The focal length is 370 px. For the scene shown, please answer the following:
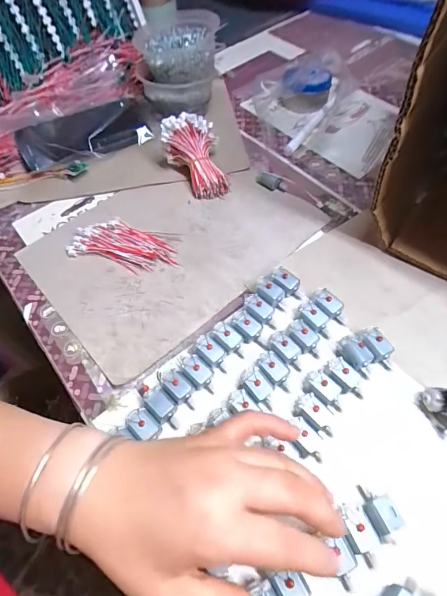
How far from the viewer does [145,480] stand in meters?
0.198

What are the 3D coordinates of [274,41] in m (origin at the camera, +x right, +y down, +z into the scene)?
(0.080, -0.404, 0.582)

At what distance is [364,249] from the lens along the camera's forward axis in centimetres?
37.5

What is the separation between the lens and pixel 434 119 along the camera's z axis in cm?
39.4

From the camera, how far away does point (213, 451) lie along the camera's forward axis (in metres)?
0.207

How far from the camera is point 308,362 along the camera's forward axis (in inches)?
12.57

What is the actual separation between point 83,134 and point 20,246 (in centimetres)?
18.0

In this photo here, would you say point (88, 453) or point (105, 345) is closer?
point (88, 453)

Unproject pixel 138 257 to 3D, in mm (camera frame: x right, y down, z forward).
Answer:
(-90, -42, 387)

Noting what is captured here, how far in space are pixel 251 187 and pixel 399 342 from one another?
239 mm

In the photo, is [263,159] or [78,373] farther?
[263,159]

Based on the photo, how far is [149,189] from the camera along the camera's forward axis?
449mm

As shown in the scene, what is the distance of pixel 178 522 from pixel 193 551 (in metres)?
0.014

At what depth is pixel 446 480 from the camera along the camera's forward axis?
26.7 cm

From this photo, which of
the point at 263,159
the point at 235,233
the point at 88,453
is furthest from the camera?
the point at 263,159

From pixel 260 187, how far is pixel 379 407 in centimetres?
27.0

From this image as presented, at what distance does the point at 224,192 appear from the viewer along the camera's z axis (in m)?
0.431

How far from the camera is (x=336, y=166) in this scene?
1.456 ft

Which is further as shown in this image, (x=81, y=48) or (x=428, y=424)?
(x=81, y=48)

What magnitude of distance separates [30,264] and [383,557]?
1.329 ft

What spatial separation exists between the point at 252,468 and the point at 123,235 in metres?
0.283

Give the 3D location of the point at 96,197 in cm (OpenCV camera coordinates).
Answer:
(-15.3, -12.2, 44.5)

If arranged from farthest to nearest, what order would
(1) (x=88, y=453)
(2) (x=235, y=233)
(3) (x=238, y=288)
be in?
1. (2) (x=235, y=233)
2. (3) (x=238, y=288)
3. (1) (x=88, y=453)
